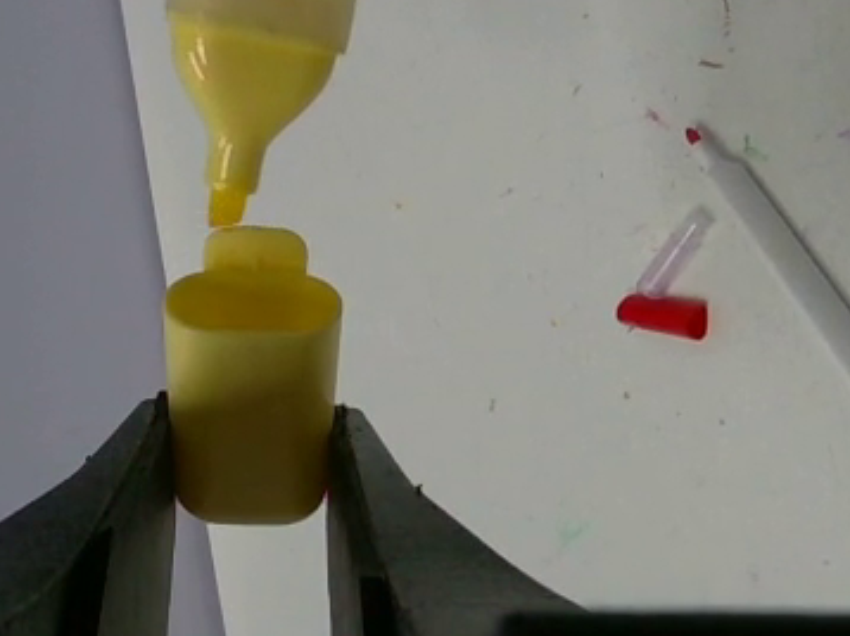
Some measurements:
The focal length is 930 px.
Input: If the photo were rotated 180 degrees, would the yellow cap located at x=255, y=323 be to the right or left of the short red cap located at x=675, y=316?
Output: right
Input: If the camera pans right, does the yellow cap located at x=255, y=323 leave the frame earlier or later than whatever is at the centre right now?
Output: earlier
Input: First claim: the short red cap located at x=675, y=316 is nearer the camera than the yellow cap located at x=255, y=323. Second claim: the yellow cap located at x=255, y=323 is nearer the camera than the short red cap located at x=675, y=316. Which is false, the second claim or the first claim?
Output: the first claim
